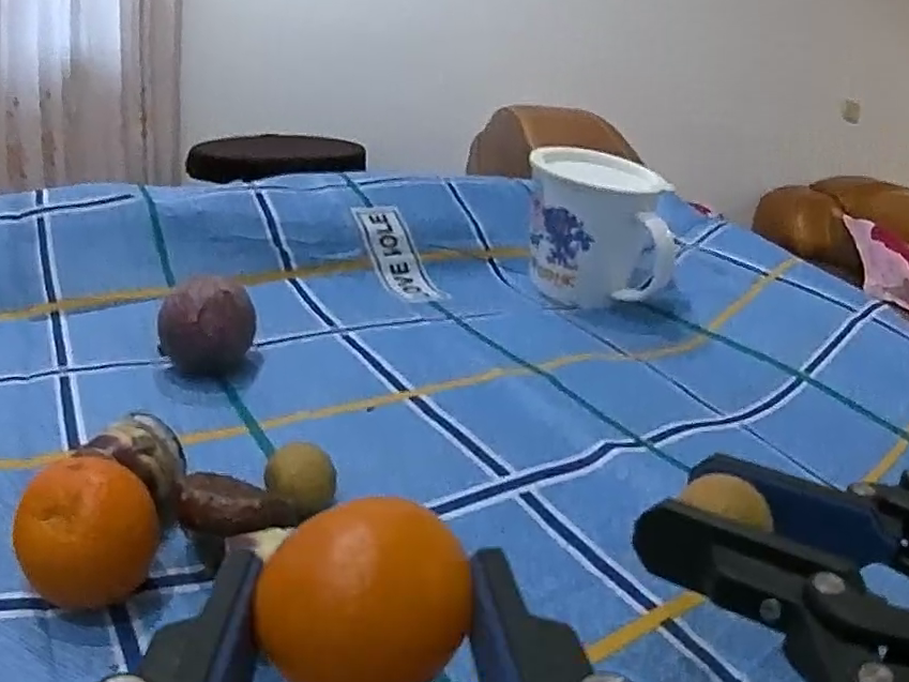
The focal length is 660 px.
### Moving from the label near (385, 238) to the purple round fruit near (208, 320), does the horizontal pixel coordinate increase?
No

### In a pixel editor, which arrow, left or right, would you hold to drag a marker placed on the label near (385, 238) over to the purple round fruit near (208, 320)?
Left

